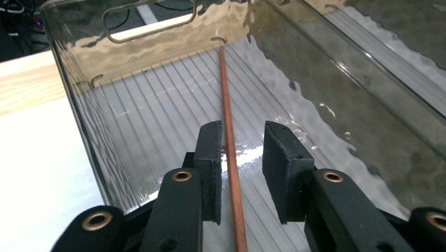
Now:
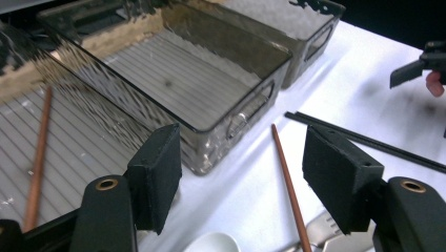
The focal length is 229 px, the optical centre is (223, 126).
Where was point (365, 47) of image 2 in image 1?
out of view
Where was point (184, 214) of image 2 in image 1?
out of view
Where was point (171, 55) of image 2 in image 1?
[362, 42]
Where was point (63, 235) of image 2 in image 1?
on the gripper
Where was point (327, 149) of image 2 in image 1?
on the gripper
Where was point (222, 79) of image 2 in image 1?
[433, 92]
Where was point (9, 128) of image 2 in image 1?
[196, 88]
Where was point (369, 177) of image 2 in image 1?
on the gripper
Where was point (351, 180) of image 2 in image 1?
on the gripper
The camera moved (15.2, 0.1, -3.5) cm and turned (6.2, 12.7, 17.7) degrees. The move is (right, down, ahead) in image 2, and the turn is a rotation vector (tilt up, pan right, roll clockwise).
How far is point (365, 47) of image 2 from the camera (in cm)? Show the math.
In image 1: out of view, so can't triangulate
Estimated depth ≈ 41.8 cm
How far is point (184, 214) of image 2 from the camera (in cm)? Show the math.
In image 1: out of view, so can't triangulate
Estimated depth ≈ 20.8 cm
